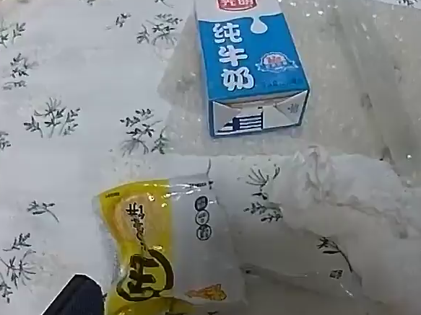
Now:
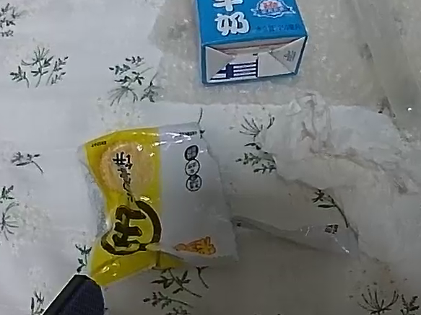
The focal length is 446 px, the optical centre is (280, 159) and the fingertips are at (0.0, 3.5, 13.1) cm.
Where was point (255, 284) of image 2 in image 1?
out of view
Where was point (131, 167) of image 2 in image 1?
[143, 217]
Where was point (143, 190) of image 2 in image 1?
[156, 239]
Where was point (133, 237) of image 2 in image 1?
[147, 284]
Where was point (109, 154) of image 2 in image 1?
[122, 205]
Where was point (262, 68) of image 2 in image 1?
[267, 120]
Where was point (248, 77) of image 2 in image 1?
[254, 129]
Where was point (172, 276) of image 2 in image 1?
out of view
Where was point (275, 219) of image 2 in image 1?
[282, 266]
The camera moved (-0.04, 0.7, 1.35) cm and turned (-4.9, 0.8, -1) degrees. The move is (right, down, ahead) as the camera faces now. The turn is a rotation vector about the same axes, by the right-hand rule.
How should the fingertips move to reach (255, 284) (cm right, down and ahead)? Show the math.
In image 1: out of view, so can't triangulate
Depth ≈ 24.0 cm
Right of the camera ≈ -1.3 cm
Down from the camera ≈ 6.9 cm
Offset = (right, down, depth) - fingertips = (-1.3, 6.9, 24.0) - (0.0, 3.5, 13.1) = (-1.3, 3.4, 10.9) cm
Between the fingers? no
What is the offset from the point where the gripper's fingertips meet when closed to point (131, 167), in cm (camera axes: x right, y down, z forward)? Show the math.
In image 1: (143, 217)
Lens distortion: small
With the camera's turn undone = (143, 217) rotated by (4.9, -0.8, 1) degrees = (137, 176)
Shift in y = 176 - 167 = 9 px, too small to triangulate
Depth ≈ 25.5 cm
Right of the camera ≈ -8.9 cm
Down from the camera ≈ 0.5 cm
Offset = (right, down, depth) - fingertips = (-8.9, 0.5, 25.5) - (0.0, 3.5, 13.1) = (-8.9, -3.0, 12.4) cm
Between the fingers? no
